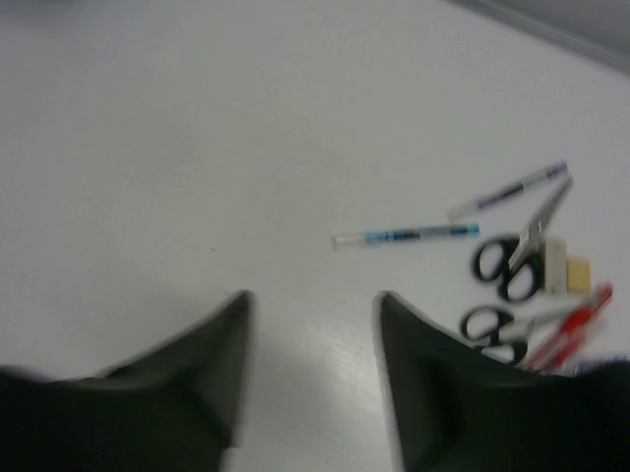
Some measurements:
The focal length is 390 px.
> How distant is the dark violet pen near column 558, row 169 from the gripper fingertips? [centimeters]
37.0cm from the fingertips.
